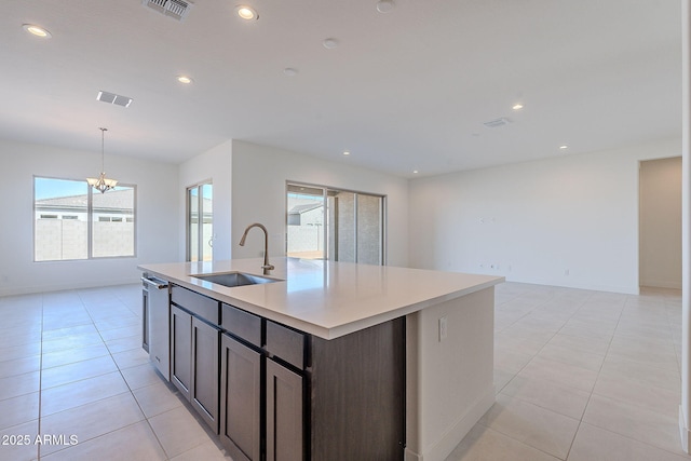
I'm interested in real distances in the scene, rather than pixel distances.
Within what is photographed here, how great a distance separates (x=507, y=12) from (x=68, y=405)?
4.14 meters

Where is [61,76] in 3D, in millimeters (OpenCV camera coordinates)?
(-2883, -1564, 3133)

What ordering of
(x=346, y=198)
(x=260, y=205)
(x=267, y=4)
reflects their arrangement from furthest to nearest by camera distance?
(x=346, y=198)
(x=260, y=205)
(x=267, y=4)

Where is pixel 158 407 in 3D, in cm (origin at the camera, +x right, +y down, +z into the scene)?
(-127, 120, 210)

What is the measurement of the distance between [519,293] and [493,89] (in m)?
4.03

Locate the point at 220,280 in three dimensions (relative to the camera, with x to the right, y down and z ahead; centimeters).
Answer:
(-99, 39, 245)

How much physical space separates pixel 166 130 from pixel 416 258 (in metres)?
6.89

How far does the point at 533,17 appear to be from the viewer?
90.2 inches

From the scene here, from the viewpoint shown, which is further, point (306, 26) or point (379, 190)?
point (379, 190)

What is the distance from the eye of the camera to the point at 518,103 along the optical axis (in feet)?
12.5

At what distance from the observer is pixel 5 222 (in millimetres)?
5543

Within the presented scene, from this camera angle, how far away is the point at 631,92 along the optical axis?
356 cm

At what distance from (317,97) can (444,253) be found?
239 inches

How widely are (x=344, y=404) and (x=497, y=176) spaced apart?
24.7 ft

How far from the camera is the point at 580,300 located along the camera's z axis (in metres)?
5.27

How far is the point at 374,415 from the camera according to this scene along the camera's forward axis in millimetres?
1409

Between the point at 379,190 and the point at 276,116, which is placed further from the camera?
the point at 379,190

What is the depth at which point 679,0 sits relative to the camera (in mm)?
2115

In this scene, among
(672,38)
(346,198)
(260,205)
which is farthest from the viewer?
(346,198)

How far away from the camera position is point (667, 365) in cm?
272

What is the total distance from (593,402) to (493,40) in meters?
2.86

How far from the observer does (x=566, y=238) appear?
651 cm

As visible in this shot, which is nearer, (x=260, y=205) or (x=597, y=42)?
(x=597, y=42)
